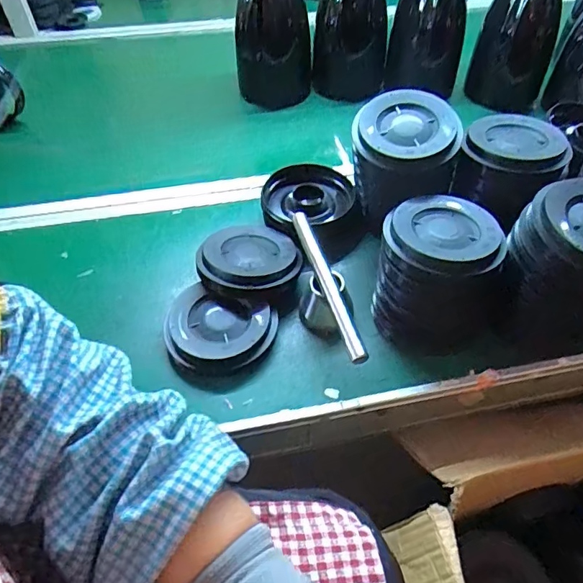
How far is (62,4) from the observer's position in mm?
1076

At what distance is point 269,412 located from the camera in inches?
20.52

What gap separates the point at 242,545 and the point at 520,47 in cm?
83.7

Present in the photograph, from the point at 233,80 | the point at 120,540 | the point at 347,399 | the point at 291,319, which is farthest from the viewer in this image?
the point at 233,80

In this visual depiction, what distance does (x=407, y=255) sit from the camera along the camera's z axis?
1.639 ft

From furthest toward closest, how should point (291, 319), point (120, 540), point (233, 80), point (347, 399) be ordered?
point (233, 80) > point (291, 319) > point (347, 399) > point (120, 540)

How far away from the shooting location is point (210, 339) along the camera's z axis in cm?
54.8

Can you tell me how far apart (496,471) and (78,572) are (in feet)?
1.257

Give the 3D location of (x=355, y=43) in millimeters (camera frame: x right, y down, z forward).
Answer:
(113, -435, 855)

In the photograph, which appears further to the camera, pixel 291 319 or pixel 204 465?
pixel 291 319

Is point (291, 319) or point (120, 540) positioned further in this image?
point (291, 319)

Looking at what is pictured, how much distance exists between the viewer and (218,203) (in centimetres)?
72.4

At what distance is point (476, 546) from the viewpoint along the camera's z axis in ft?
1.859

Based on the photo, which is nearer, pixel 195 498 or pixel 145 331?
pixel 195 498

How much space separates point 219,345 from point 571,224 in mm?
367

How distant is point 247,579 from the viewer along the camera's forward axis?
28.3 cm

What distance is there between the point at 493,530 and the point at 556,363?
0.201 m

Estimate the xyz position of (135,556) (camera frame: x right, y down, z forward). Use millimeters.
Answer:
(-81, 138, 280)

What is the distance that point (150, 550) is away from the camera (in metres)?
0.279

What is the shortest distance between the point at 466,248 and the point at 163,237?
1.262ft

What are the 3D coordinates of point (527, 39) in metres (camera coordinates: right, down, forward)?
(0.389, -0.416, 0.789)

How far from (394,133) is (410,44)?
39.0 cm

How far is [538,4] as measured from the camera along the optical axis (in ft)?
2.469
